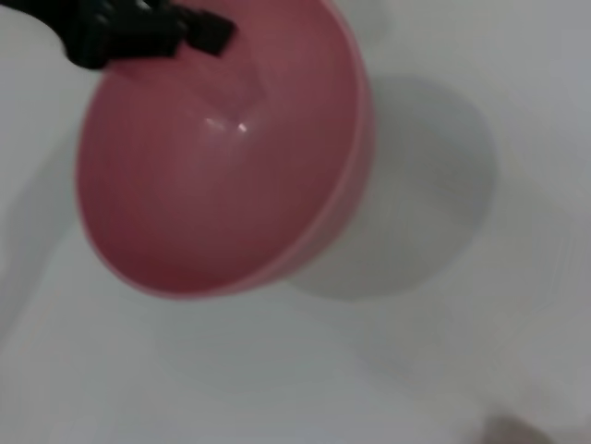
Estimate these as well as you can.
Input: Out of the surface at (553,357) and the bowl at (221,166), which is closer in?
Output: surface at (553,357)
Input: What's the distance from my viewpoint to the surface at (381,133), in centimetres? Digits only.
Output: 35.1
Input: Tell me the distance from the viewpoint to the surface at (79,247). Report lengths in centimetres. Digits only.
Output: 39.1
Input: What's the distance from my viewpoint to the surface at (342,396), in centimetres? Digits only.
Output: 30.3
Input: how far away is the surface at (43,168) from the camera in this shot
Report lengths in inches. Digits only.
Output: 16.7
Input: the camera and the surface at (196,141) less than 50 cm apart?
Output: yes
